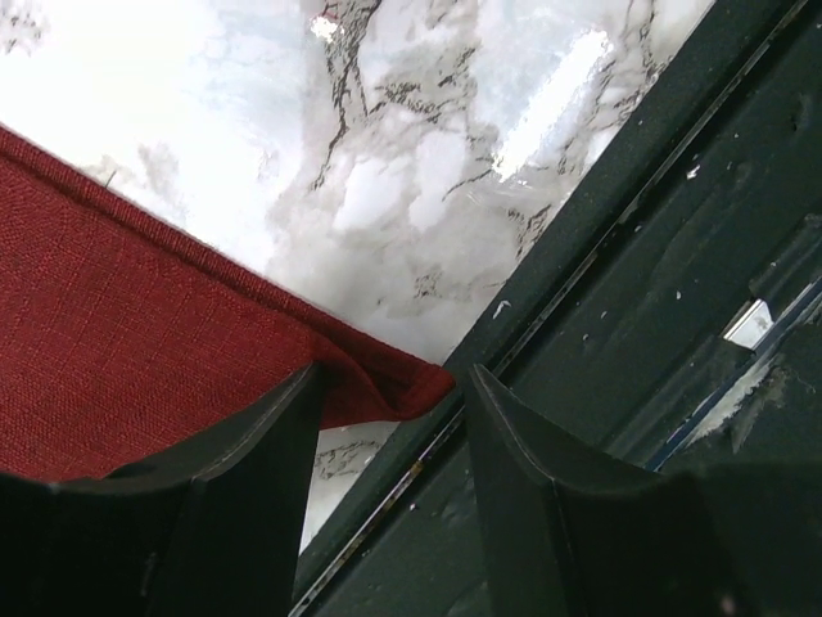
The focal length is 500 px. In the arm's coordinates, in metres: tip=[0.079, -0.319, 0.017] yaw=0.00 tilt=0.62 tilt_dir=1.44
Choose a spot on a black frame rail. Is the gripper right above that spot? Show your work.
Black frame rail: pixel (615, 320)
Going straight down, the gripper lands at: (392, 375)
Offset right in the image ≈ 0.070 m
Offset up in the image ≈ 0.014 m
Image right, in the arm's axes = (cos(yaw), sin(yaw)) = (cos(0.00), sin(0.00)) = (1.000, 0.000)
Image up, in the arm's axes = (-sin(yaw), cos(yaw)) = (0.000, 1.000)
Move = offset right · image right + offset up · image up = 0.070 · (1.000, 0.000) + 0.014 · (0.000, 1.000) = (0.070, 0.014) m
Goal = tip + move = (0.079, -0.319) + (0.070, 0.014) = (0.149, -0.305) m
Length of the move = √(0.070² + 0.014²) = 0.071 m
Lined up (within 0.02 m)? 0.071 ≥ 0.02, so no
